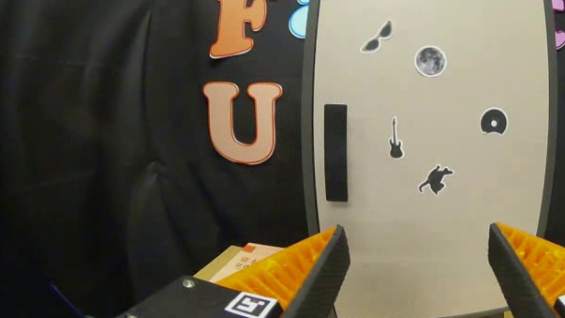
The direct distance between the dark vertical handle at (335, 153) and the shoe cabinet at (431, 118) works out to 0.13 m.
Point (500, 149) and point (214, 266) sit about 0.79 m from each other.
The camera depth at point (460, 208) is 0.37 m.
